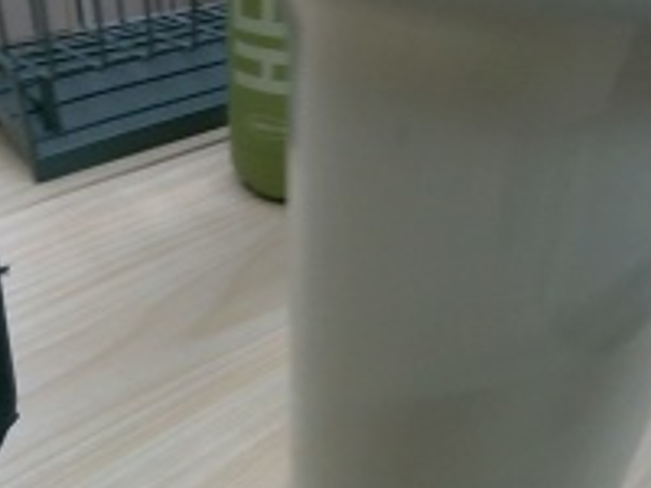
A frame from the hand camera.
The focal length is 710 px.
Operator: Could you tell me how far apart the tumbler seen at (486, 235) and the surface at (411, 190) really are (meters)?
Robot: The Euclidean distance from the tumbler seen at (486, 235) to the surface at (411, 190) measures 0.012 m.
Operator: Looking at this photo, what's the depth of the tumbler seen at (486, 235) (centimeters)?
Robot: The tumbler seen at (486, 235) lies at roughly 9.9 cm from the camera.
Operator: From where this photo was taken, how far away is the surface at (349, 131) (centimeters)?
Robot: From the lens, the surface at (349, 131) is about 10.4 cm away.
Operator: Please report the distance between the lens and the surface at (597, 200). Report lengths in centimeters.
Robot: The camera sees the surface at (597, 200) at a depth of 9.5 cm.
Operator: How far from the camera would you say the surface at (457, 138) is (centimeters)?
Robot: The range from the camera to the surface at (457, 138) is 9.3 cm.
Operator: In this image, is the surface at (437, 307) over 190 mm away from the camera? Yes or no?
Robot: no
